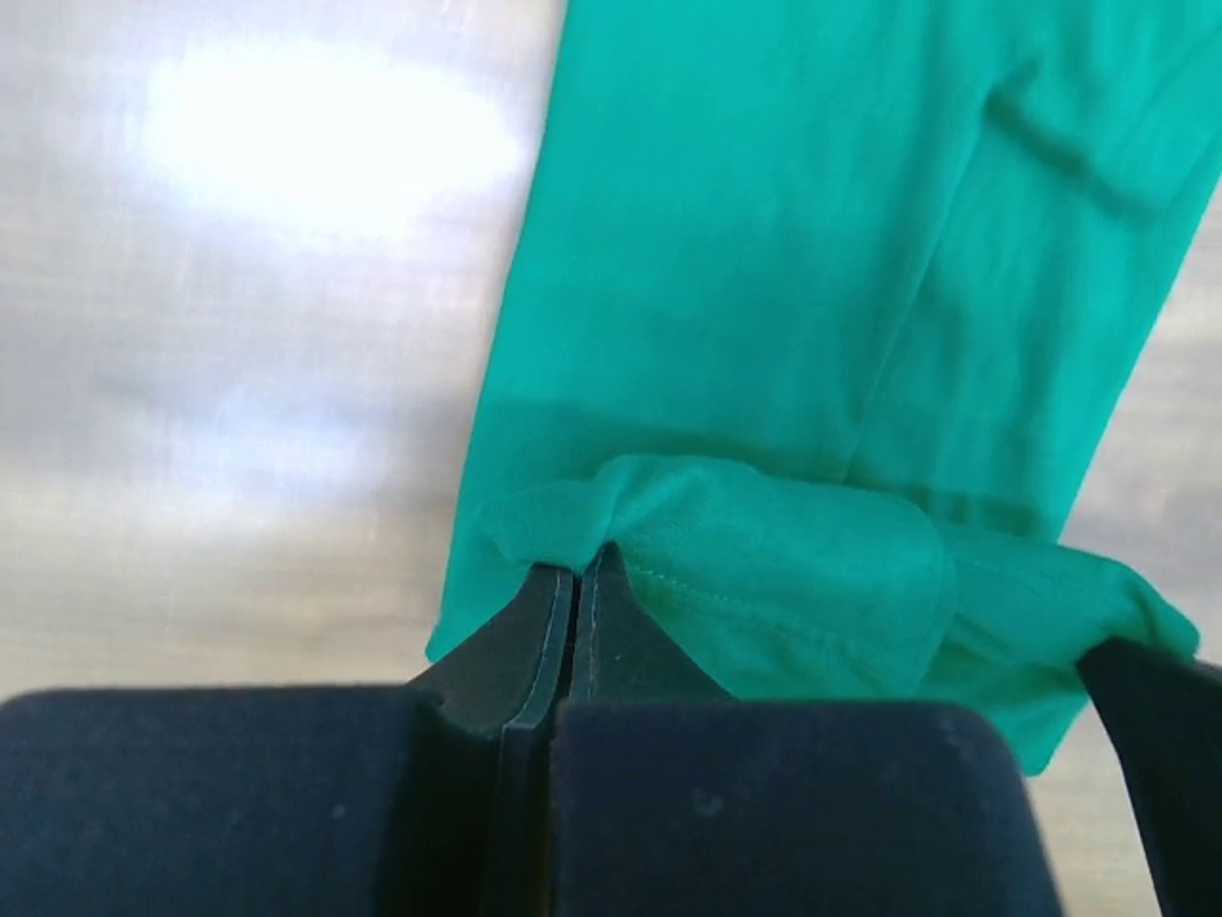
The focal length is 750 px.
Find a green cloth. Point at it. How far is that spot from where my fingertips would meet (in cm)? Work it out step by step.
Where the fingertips would meet: at (583, 562), depth ~ 14.9 cm
Green cloth: at (850, 253), depth ~ 21.3 cm
Forward = object depth - fingertip depth = 21.3 - 14.9 = 6.4 cm
Right of the fingertips ~ 7.3 cm
Down from the fingertips ~ -8.0 cm
Distance = sqrt(forward**2 + right**2 + down**2) = sqrt(6.4**2 + 7.3**2 + (-8.0)**2) = 12.6 cm
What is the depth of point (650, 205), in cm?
20.5
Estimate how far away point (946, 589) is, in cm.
17.6
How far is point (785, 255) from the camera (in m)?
0.212
